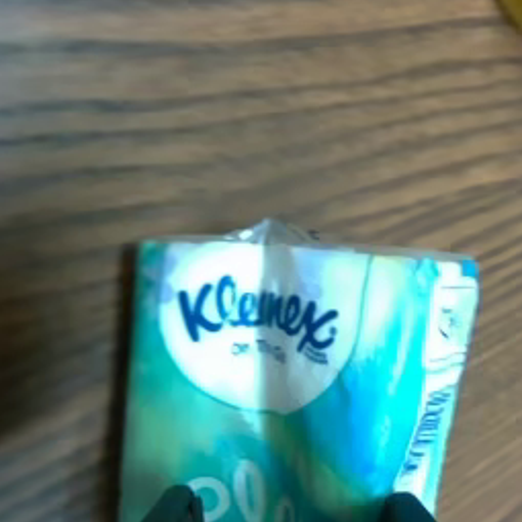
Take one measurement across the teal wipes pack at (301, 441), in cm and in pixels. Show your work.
True size ≈ 4.9 cm
Edge pixels: (125, 428), (443, 452)
Size in pixels = √((443 - 125)² + (452 - 428)²) = 319 px
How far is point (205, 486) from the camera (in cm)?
9.2
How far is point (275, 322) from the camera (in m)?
0.089
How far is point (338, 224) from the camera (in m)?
0.143
